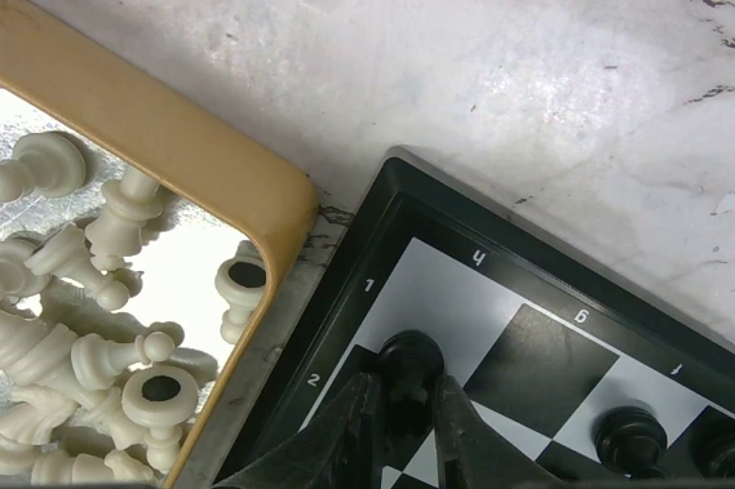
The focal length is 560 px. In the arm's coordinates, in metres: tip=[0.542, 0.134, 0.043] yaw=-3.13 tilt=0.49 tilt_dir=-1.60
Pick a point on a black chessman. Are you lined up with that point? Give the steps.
Black chessman: at (632, 439)
Spot straight below the gripper: (408, 383)
Gap right in the picture ≈ 0.060 m
Gap up in the picture ≈ -0.016 m
Picture right, in the arm's axes = (cos(yaw), sin(yaw)) = (cos(-3.13), sin(-3.13)) = (-1.000, -0.012)
Picture up, in the arm's axes = (-sin(yaw), cos(yaw)) = (0.012, -1.000)
Move = gap right * picture right + gap up * picture up = 0.060 * (-1.000, -0.012) + (-0.016) * (0.012, -1.000) = (-0.060, 0.015) m
New position = tip + move = (0.542, 0.134) + (-0.060, 0.015) = (0.482, 0.149) m
Length of the move = sqrt((-0.060)^2 + 0.015^2) = 0.062 m
Lined up (within 0.02 m)? 0.062 >= 0.02, so no
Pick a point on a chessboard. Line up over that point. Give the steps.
Chessboard: at (563, 351)
Spot straight below the gripper: (408, 383)
Gap right in the picture ≈ 0.041 m
Gap up in the picture ≈ 0.008 m
Picture right, in the arm's axes = (cos(yaw), sin(yaw)) = (cos(-3.13), sin(-3.13)) = (-1.000, -0.012)
Picture up, in the arm's axes = (-sin(yaw), cos(yaw)) = (0.012, -1.000)
Move = gap right * picture right + gap up * picture up = 0.041 * (-1.000, -0.012) + 0.008 * (0.012, -1.000) = (-0.041, -0.008) m
New position = tip + move = (0.542, 0.134) + (-0.041, -0.008) = (0.501, 0.126) m
Length of the move = sqrt((-0.041)^2 + (-0.008)^2) = 0.042 m
Lined up already (within 0.02 m)? 0.042 >= 0.02, so no
